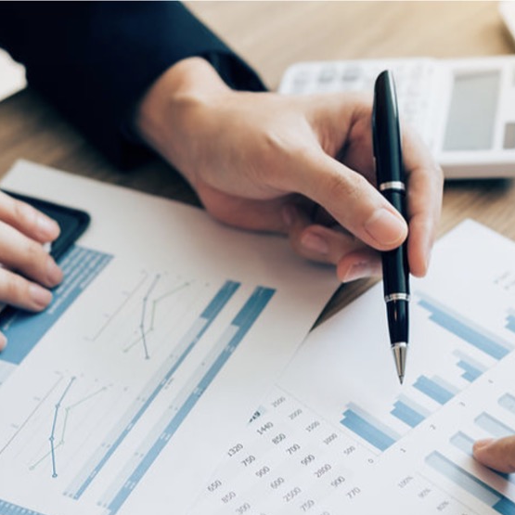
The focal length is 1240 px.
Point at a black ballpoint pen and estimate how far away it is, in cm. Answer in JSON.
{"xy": [395, 196], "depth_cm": 55.6}
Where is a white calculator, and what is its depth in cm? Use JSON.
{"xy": [450, 106], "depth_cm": 63.5}
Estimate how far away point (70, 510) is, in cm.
50.9
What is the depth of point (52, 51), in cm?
66.1
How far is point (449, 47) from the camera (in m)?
0.682
